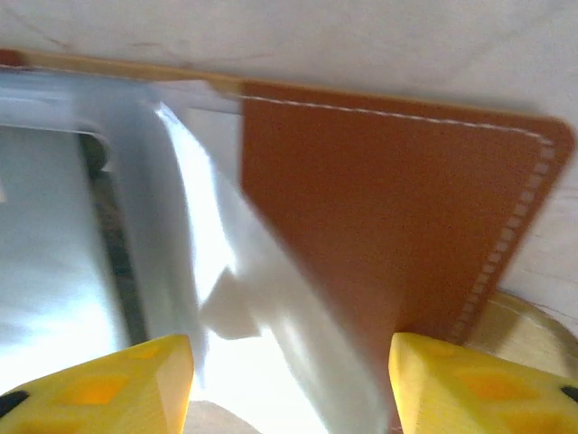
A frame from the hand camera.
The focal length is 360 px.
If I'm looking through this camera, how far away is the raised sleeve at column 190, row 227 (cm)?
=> Approximately 8.1 centimeters.
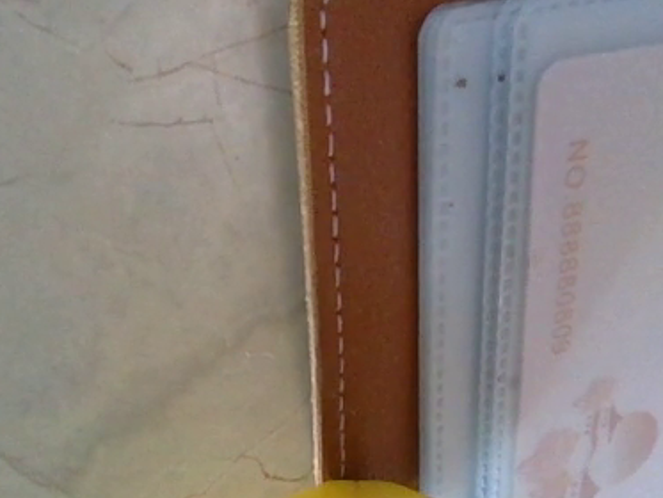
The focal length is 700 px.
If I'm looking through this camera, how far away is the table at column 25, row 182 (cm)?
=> Approximately 6.4 centimeters.
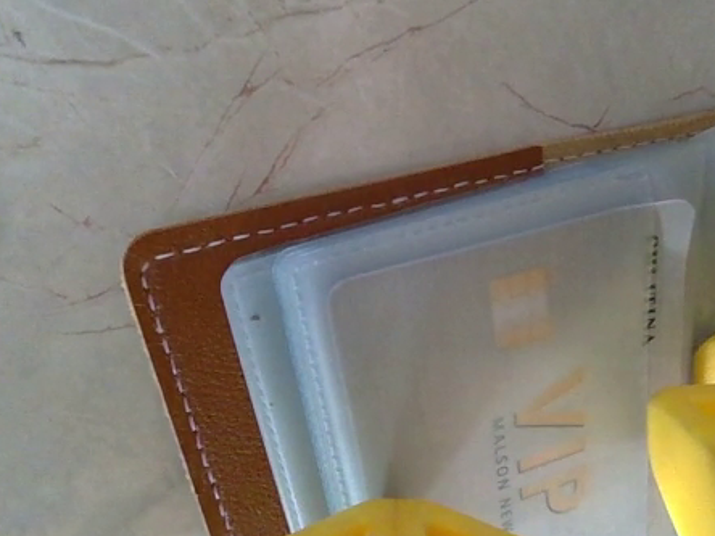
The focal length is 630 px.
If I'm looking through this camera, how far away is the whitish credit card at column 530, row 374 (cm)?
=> Approximately 9.1 centimeters.
